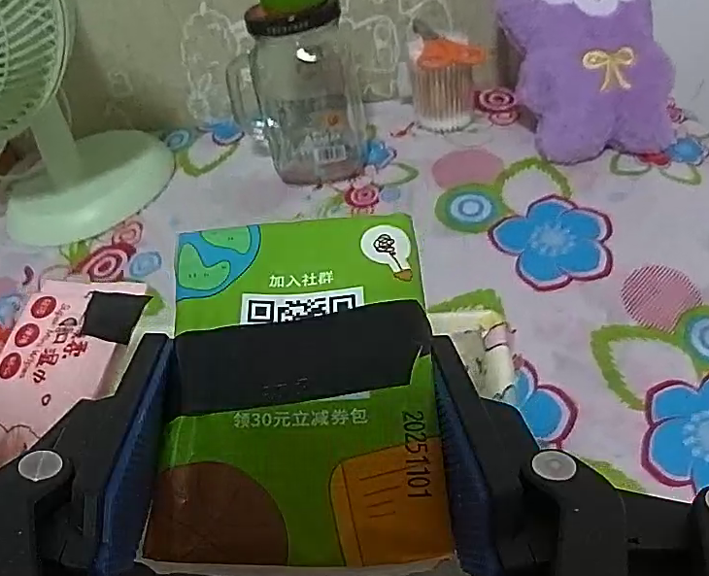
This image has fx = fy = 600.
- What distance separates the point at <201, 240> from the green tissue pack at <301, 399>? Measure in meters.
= 0.044
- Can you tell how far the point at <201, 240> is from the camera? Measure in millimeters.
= 125
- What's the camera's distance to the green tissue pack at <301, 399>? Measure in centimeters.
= 10.3
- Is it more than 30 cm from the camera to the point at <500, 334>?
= No.
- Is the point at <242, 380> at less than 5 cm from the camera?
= No.
